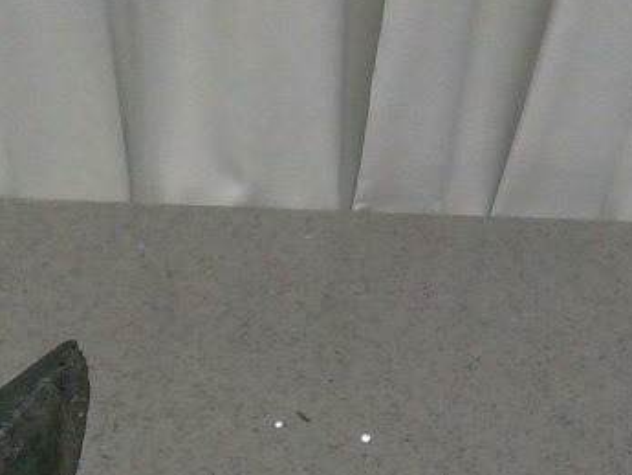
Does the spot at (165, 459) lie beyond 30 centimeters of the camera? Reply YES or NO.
YES.
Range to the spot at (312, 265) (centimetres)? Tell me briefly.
58.4 centimeters or so.
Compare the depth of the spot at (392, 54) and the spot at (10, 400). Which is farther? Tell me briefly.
The spot at (392, 54), by depth.
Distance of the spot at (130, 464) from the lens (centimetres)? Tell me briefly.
41.4 centimeters.
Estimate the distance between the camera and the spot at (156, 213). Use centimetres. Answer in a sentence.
The camera is 63.3 centimeters from the spot at (156, 213).
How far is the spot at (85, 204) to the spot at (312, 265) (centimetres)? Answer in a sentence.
My estimate is 21.3 centimeters.
